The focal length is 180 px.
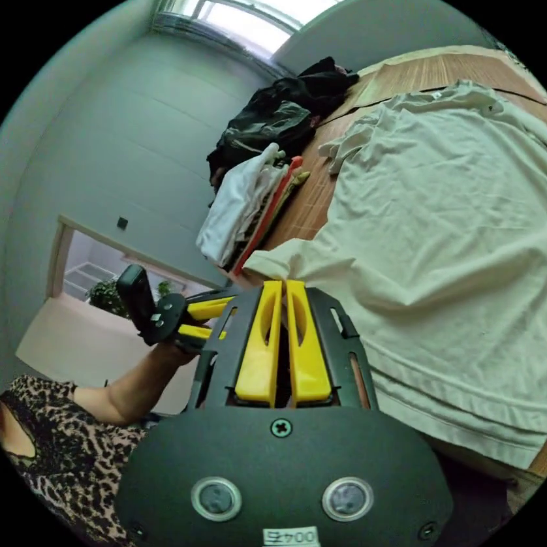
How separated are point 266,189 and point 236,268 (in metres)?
0.240

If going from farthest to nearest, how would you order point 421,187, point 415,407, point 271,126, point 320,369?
point 271,126, point 421,187, point 415,407, point 320,369

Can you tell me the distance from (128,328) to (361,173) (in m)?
2.512

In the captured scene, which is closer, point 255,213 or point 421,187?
point 421,187

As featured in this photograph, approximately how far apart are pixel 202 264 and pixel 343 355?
2031 mm

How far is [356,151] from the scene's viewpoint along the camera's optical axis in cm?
35.2

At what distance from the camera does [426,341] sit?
0.139 m

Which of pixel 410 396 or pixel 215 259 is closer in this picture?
pixel 410 396

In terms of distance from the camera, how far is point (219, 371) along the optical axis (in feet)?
0.208

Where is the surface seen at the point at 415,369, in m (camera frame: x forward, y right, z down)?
(0.135, 0.146, 0.096)

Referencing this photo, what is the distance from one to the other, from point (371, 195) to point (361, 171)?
8.9cm

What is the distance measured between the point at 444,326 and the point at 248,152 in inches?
38.08

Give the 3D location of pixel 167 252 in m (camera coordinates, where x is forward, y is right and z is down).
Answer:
(1.718, -1.096, -0.234)

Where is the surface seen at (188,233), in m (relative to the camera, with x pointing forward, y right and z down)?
(1.771, -0.874, -0.423)

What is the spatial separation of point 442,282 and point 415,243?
0.069 m

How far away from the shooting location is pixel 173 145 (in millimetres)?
1459

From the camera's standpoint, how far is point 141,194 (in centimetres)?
145.7

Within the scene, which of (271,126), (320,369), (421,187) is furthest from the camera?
(271,126)

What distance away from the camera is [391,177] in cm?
26.7

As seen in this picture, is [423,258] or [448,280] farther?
[423,258]

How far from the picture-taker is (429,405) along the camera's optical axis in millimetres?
105

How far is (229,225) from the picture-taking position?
1.617ft

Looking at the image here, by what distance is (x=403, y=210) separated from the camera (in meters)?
0.226
